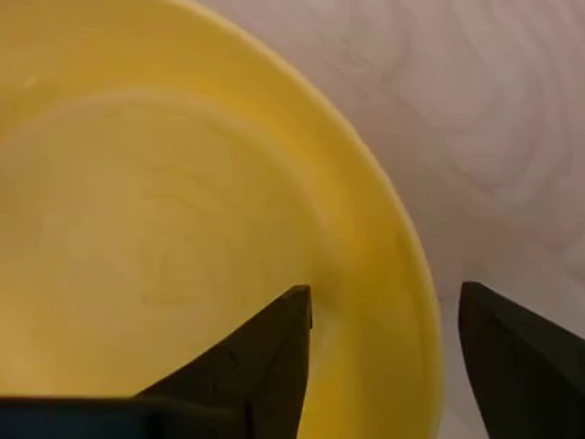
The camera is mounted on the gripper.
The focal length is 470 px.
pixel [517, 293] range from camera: 11 centimeters.
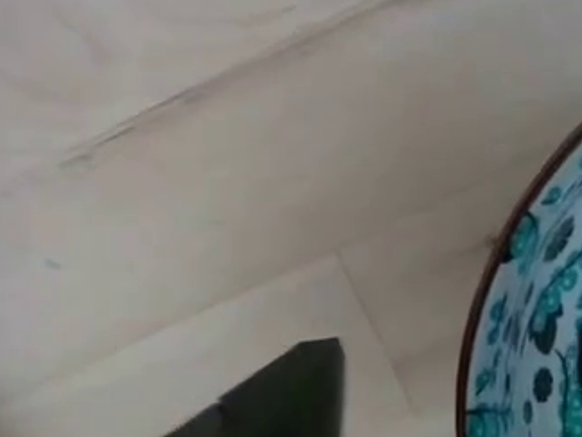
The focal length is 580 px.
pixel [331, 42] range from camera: 13 centimeters.
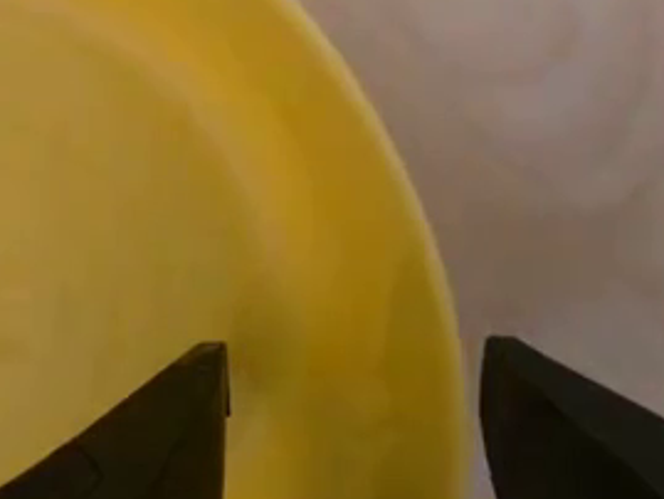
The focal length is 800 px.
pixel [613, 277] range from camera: 12 centimeters.
